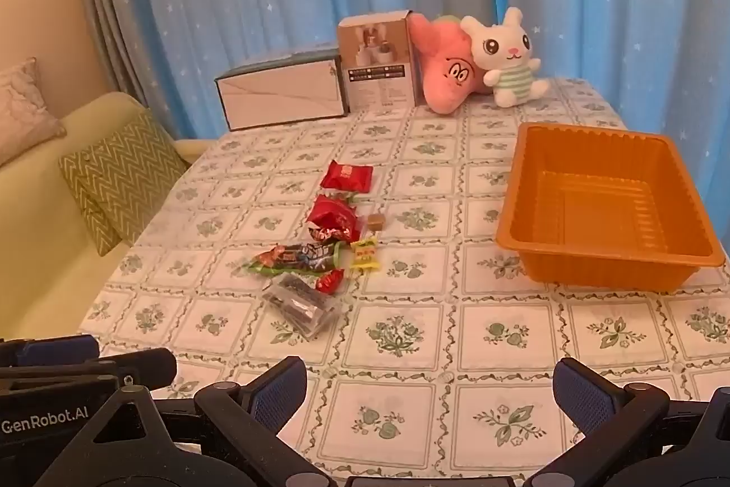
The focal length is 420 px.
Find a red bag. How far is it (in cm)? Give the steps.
Pixel: (354, 178)
Opposite edges: (325, 173), (370, 180)
Size in the image = √((370 - 325)² + (180 - 173)²) = 46 px
Physical size ≈ 6.4 cm
Distance from the camera = focal length · physical size / size in the image = 420 · 6.4 / 46 = 58.4 cm
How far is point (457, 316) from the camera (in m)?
0.385
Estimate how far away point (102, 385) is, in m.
0.113
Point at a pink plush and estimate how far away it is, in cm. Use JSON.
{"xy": [451, 74], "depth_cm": 72.2}
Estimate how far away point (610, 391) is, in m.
0.090
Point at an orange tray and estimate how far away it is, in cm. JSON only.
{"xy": [600, 206], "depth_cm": 48.7}
